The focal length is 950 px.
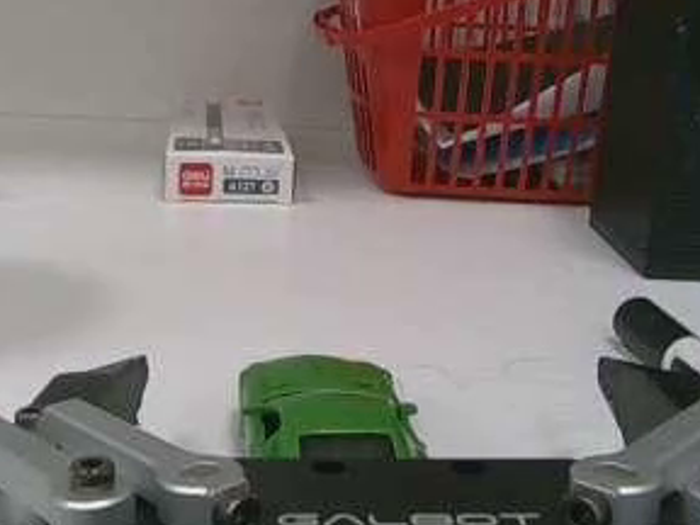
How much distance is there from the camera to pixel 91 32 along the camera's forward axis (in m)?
0.559

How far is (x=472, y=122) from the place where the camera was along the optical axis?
43.6 cm

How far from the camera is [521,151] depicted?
17.39 inches

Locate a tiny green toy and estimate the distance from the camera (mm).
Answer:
[329,407], 208 mm

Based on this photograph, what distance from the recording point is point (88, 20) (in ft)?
1.825

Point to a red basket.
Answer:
[514,91]

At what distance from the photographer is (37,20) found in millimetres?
553

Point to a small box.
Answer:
[232, 156]

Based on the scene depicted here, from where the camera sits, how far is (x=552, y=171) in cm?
44.6

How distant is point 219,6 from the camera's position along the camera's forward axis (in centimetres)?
56.1
